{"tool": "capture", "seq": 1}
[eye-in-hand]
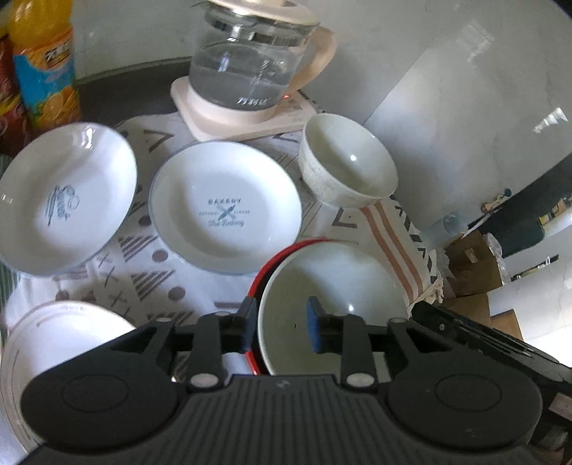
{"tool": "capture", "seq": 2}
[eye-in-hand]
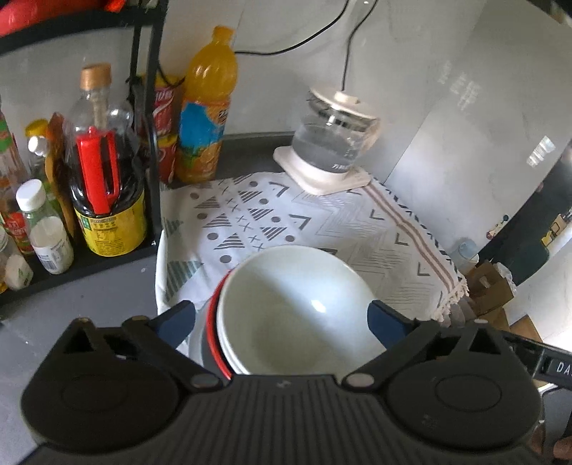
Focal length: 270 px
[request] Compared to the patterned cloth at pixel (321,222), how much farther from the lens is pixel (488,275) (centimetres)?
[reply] 70.4 cm
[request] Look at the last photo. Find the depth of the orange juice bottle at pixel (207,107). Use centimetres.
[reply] 36.2 cm
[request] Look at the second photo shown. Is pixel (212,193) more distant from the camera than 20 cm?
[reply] yes
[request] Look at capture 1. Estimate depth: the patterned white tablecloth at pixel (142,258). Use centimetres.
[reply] 25.4 cm
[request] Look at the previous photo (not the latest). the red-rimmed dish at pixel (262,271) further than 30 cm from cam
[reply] no
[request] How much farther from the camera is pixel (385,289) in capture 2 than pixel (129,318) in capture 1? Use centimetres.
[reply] 22.8 cm
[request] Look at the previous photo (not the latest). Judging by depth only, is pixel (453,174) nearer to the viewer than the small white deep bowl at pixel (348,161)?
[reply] no
